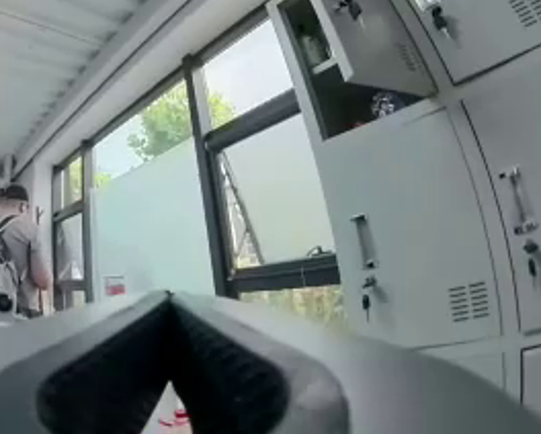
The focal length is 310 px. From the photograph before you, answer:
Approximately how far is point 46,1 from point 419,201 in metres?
2.242

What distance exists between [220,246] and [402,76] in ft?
4.594

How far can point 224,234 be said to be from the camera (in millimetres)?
1785

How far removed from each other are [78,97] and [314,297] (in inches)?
93.37

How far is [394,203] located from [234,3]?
5.221 ft

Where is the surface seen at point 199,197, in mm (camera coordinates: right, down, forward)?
(-449, -118, 1968)

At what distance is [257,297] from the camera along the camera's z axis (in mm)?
1736

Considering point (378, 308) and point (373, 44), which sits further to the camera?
point (378, 308)

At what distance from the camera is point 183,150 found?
2.047m

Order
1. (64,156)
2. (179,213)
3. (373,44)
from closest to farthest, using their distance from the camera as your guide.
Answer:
(373,44) → (179,213) → (64,156)

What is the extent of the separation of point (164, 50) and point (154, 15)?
0.259 meters

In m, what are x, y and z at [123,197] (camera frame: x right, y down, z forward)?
(-1.219, -0.133, 2.418)

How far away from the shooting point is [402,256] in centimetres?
62.5

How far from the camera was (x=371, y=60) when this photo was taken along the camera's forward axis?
0.481m

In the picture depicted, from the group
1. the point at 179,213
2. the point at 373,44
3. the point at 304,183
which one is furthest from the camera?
the point at 179,213

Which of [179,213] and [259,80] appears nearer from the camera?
[259,80]

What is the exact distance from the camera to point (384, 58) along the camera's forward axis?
1.665 feet

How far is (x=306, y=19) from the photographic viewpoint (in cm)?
76.6

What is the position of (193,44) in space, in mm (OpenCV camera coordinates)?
(-474, -1155, 1814)

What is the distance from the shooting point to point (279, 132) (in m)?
1.686

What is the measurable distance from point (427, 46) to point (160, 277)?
2.090 m

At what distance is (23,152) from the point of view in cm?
303.2

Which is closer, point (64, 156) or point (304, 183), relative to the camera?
point (304, 183)
